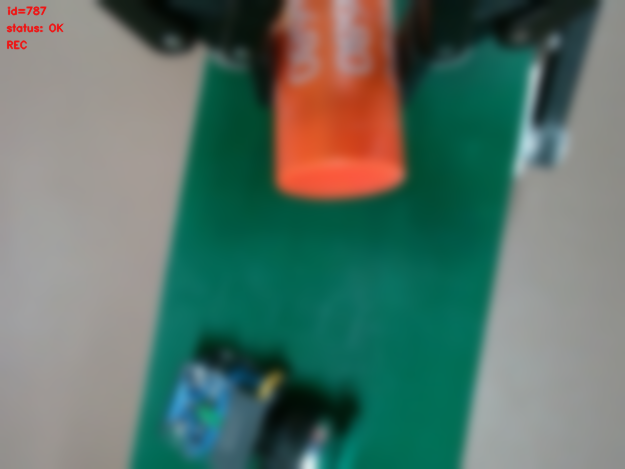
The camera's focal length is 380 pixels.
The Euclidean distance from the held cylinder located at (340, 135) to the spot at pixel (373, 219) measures 5.9 centimetres.
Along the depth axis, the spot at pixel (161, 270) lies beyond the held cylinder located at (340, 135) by 15.4 centimetres.
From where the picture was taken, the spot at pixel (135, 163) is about 27.9 centimetres away.
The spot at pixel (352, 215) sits 16.6 centimetres from the camera.
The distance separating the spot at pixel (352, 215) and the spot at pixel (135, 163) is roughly 19.0 centimetres.
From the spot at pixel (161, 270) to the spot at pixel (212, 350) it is 11.8 centimetres.
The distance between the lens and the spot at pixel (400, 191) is 16.3 centimetres.
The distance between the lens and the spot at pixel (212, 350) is 17.4 centimetres.
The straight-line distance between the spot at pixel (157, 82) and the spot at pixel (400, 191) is 21.1 centimetres.
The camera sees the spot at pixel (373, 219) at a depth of 16.7 centimetres.
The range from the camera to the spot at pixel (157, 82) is 27.7 centimetres.
